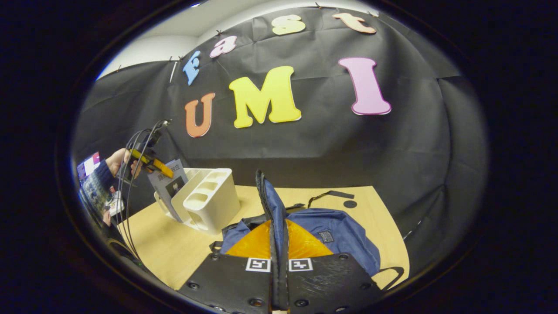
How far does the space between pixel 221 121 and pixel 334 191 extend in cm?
70.5

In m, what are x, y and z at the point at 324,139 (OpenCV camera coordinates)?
(0.193, -0.140, 0.540)

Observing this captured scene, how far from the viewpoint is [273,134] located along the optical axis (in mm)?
618

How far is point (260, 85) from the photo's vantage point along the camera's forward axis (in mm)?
560

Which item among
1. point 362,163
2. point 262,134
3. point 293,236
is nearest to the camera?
point 293,236

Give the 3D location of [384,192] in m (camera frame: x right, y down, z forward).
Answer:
(0.504, 0.118, 0.523)

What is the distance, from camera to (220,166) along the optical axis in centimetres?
80.4

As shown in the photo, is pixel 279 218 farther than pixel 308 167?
No

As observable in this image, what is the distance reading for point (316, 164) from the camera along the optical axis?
1.955 ft

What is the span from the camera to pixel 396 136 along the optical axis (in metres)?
0.41

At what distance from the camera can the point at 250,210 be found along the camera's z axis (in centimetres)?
55.0

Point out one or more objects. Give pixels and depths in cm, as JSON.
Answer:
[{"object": "black strap", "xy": [344, 195], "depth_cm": 56.5}, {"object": "blue schoolbag", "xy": [340, 235], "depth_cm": 30.9}, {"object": "tilted book", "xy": [168, 185], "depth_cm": 39.8}, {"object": "wooden table", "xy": [174, 244], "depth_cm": 33.6}, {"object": "bookshelf", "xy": [211, 198], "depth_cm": 38.3}]

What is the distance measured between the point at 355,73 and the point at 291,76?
27.5 cm

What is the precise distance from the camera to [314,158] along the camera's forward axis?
58.4 centimetres

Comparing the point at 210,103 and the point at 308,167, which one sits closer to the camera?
the point at 308,167

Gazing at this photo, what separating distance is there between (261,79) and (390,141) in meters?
0.65

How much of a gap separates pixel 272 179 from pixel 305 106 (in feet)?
1.37

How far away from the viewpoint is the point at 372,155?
492 millimetres
